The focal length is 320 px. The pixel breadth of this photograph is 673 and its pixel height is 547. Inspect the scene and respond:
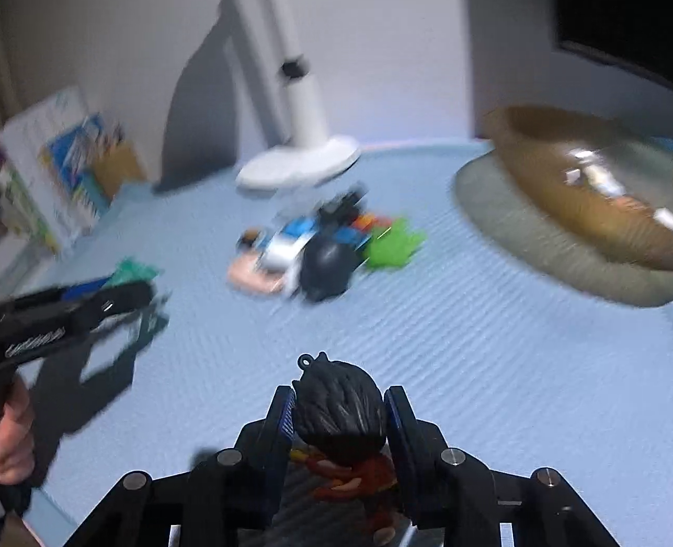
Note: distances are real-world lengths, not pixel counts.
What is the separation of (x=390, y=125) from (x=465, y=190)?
0.688ft

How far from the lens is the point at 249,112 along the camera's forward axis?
46.6 cm

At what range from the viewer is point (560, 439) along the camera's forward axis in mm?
109

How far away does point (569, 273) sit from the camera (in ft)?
0.60

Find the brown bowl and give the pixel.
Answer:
[610,188]

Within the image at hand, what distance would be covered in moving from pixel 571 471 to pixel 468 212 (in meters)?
0.21

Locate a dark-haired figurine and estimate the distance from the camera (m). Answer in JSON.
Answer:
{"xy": [341, 413], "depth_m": 0.096}

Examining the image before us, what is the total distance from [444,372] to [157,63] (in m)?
0.61

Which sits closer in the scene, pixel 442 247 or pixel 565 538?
pixel 565 538

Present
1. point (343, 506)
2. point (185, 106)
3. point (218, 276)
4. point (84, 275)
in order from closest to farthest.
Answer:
1. point (343, 506)
2. point (218, 276)
3. point (84, 275)
4. point (185, 106)

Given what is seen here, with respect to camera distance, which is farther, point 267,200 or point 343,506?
point 267,200

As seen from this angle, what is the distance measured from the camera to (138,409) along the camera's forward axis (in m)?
0.17

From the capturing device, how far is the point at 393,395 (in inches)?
4.00

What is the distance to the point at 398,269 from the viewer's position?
0.22m

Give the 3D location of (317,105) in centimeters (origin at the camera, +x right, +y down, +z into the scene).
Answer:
(-2.4, -22.0, 38.3)

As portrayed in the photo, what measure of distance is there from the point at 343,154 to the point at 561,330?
11.71 inches

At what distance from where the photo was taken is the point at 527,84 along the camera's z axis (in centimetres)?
33.9

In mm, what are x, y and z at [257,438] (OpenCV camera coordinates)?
(-22, 45, 78)

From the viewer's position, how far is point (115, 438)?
152 mm
